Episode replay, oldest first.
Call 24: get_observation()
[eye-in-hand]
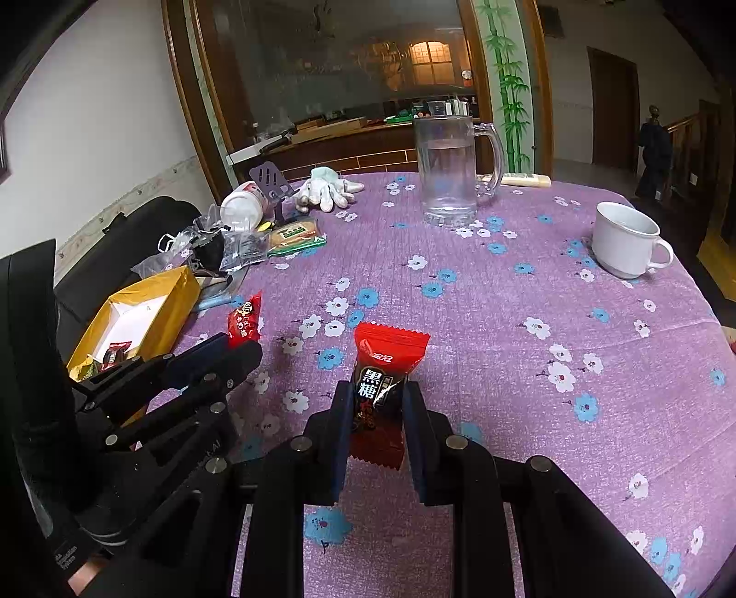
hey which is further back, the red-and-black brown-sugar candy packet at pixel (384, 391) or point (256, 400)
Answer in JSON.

{"value": "point (256, 400)"}

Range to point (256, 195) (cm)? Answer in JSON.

{"value_cm": 46.5}

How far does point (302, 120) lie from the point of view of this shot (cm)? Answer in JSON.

{"value_cm": 116.7}

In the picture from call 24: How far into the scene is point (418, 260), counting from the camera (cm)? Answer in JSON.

{"value_cm": 31.2}

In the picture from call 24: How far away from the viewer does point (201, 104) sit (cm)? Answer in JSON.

{"value_cm": 106.0}

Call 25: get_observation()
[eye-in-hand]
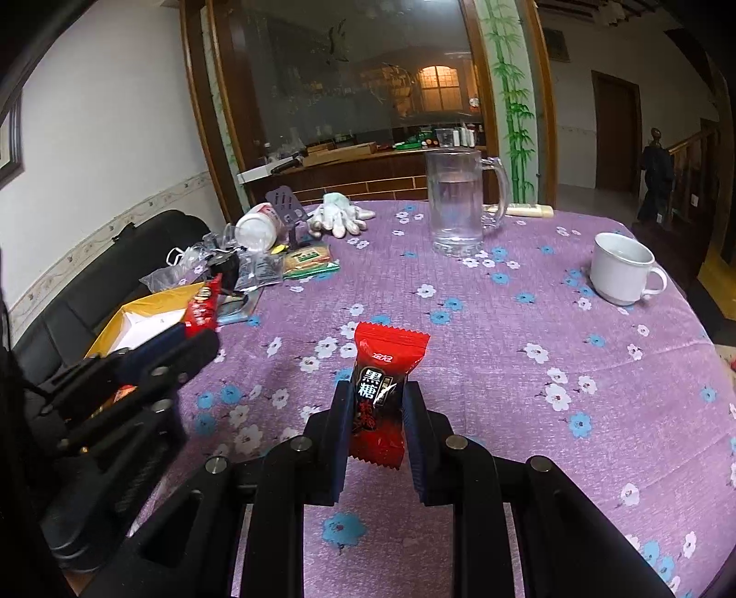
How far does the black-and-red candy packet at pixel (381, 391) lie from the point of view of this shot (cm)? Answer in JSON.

{"value_cm": 11.8}

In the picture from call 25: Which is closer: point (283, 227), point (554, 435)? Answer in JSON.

{"value": "point (554, 435)"}

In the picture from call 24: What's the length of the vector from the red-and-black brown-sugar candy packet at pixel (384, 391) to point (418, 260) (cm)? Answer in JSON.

{"value_cm": 22.1}

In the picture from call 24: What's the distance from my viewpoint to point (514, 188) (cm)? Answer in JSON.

{"value_cm": 41.6}

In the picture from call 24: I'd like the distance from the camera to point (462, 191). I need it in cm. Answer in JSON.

{"value_cm": 33.2}

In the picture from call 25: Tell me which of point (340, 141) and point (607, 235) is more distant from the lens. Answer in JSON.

{"value": "point (340, 141)"}

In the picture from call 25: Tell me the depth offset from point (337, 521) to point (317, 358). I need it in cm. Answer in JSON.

{"value_cm": 12.2}

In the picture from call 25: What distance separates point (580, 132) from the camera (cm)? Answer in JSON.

{"value_cm": 250.5}

